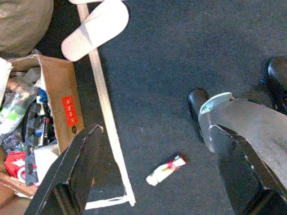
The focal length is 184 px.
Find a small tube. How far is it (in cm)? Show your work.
Pixel: (165, 169)
Edges: (147, 183), (183, 156)
Apparent span = √((183 − 147)² + (183 − 156)²) = 45 px
True span ≈ 16.0 cm
Distance = focal length × true span ÷ apparent span = 184 × 16.0 ÷ 45 = 65.4 cm
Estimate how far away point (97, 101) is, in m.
0.653
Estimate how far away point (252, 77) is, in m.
0.581
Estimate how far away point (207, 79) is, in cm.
59.7
